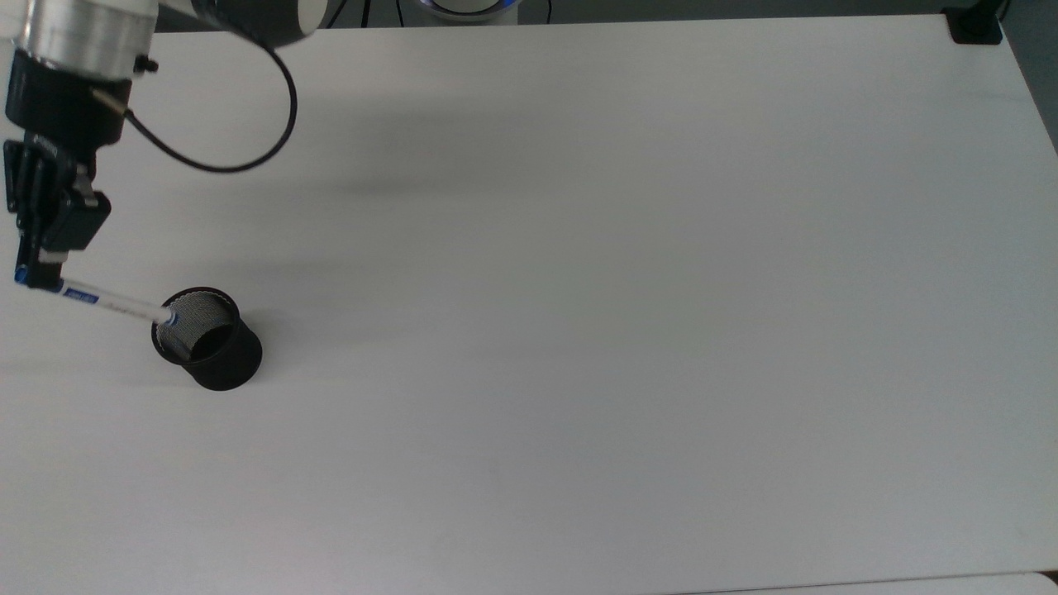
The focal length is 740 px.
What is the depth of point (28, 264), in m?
0.565
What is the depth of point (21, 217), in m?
0.567
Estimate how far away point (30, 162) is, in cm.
54.9
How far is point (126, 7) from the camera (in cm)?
50.4
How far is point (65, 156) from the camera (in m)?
0.526
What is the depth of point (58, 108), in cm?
51.1
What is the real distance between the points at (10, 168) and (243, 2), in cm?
22.6
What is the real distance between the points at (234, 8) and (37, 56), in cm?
13.8
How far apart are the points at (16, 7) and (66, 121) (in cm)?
7.6
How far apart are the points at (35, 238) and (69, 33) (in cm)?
15.9
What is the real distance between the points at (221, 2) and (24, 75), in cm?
14.6
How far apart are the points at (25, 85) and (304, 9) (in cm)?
20.1
